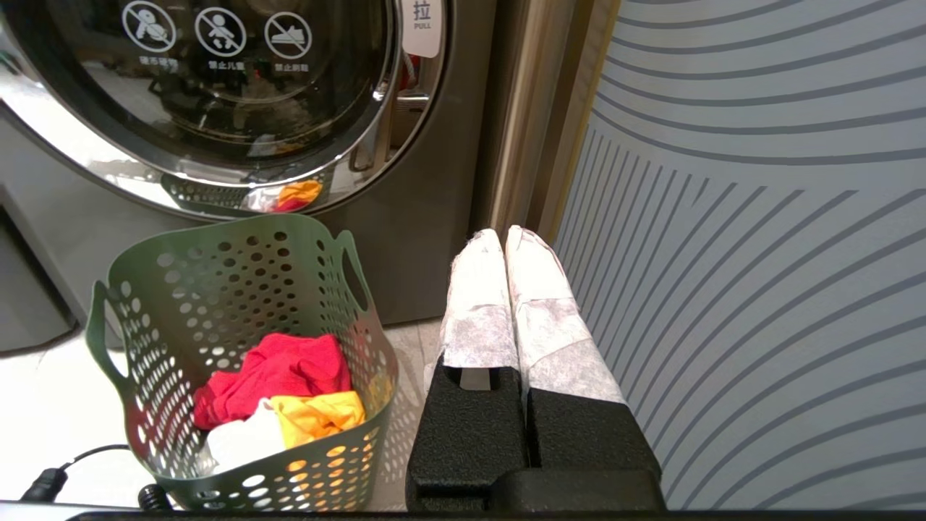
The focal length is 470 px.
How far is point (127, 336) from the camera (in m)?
0.55
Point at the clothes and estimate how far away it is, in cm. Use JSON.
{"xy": [279, 387], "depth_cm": 66.3}
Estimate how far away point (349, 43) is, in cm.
58.7
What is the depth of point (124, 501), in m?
0.65
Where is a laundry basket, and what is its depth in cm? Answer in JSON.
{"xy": [144, 303], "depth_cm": 62.8}
